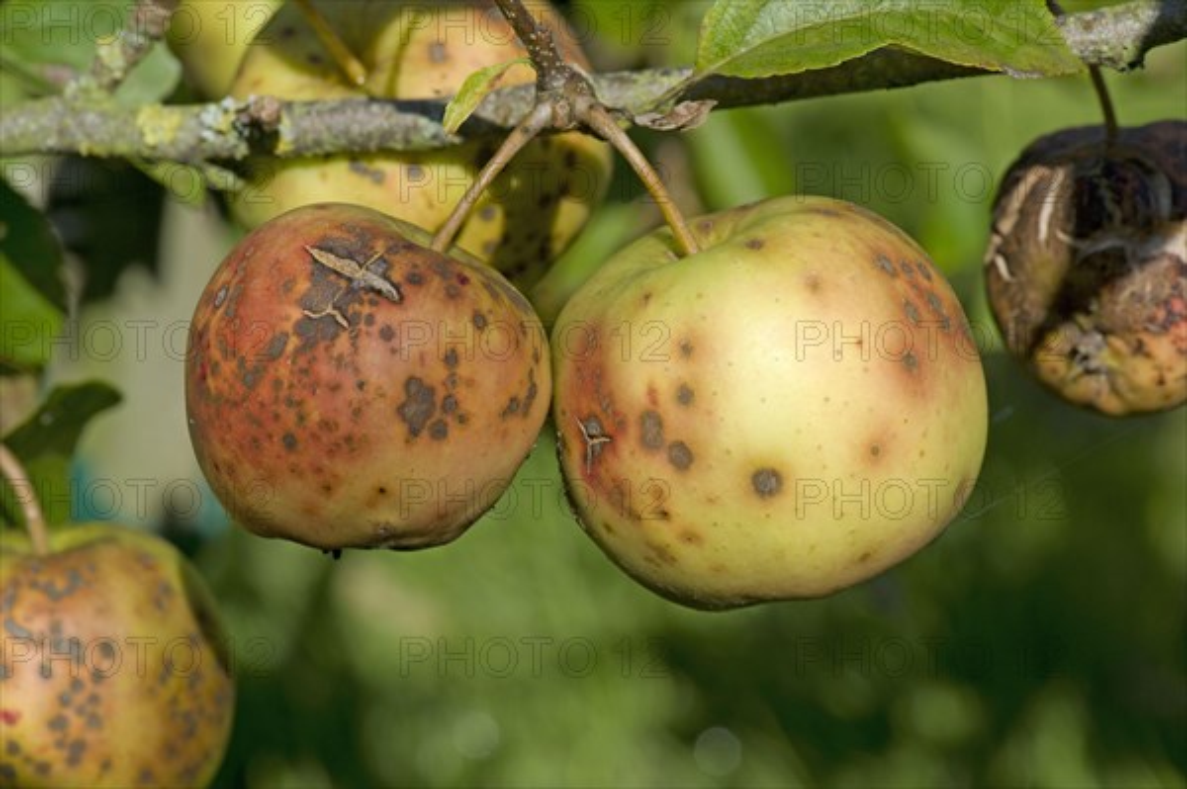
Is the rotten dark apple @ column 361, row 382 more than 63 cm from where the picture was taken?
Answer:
No.
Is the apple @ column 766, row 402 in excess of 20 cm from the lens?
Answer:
Yes.
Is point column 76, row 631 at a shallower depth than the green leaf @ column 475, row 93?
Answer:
No.
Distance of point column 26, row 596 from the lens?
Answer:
Roughly 48.8 cm.
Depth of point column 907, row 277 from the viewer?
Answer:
Somewhere near 41.5 cm.
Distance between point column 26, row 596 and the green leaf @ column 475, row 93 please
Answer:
About 15.5 cm, straight-line.
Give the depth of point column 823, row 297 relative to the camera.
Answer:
That's 40.2 cm.
